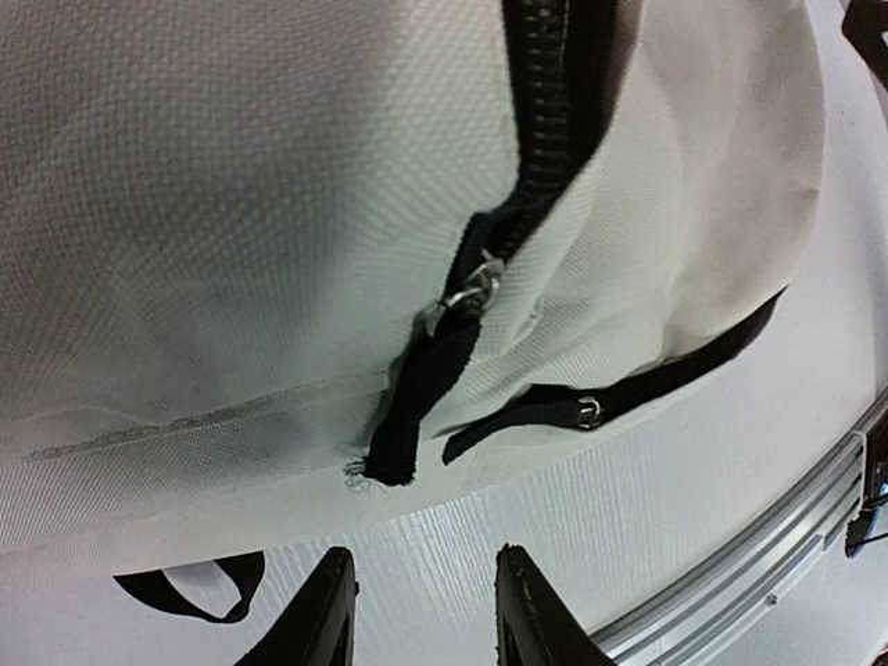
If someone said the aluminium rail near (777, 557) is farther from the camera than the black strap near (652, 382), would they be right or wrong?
right

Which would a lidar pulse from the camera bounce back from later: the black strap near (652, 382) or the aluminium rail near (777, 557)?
the aluminium rail

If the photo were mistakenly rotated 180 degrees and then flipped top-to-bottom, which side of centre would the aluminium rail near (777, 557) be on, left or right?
left

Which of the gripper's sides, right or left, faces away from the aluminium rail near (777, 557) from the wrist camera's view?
left

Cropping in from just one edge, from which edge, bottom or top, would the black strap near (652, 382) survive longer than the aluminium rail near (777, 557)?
bottom

